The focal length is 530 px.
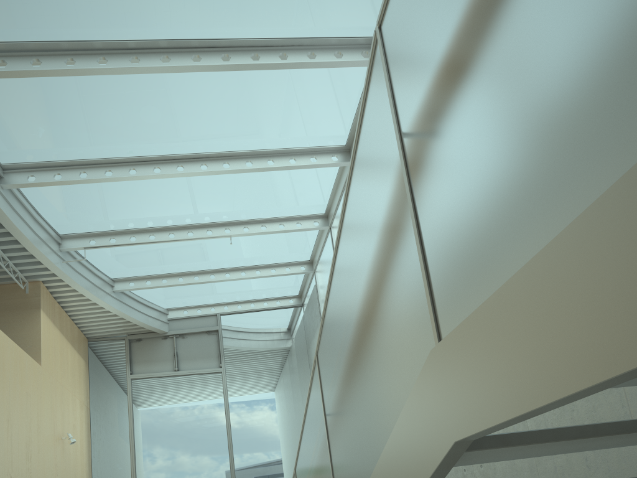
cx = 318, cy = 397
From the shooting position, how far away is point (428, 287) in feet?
4.46

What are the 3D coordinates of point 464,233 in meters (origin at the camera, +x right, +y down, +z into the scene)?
(0.32, -0.36, 1.15)

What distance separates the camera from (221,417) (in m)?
11.3

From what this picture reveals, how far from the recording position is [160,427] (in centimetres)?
1108

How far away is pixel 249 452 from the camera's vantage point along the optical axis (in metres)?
11.2

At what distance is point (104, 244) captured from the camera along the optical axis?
8.28 meters

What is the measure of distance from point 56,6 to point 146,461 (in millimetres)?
7911

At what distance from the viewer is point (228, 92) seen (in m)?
6.01

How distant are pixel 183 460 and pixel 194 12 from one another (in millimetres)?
7953

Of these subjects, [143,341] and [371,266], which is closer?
[371,266]

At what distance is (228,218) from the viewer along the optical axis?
8547mm

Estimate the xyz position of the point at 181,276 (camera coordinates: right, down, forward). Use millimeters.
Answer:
(-2638, -2331, 10166)

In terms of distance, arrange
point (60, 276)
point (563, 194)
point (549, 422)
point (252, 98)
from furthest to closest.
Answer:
point (60, 276) > point (252, 98) > point (549, 422) > point (563, 194)

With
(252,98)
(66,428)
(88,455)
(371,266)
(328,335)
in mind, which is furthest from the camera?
(88,455)

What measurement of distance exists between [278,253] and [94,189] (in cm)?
366

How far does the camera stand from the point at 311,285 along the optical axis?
36.3ft

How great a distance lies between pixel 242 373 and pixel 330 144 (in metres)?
5.63

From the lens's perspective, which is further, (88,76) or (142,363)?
(142,363)

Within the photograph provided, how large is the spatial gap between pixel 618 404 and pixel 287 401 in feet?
29.9

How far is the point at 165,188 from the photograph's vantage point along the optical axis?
750cm

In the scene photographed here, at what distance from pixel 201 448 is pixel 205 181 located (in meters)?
5.56

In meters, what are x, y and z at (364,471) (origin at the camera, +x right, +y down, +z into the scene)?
(0.19, 0.30, 2.15)

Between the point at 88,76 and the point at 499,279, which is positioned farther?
the point at 88,76
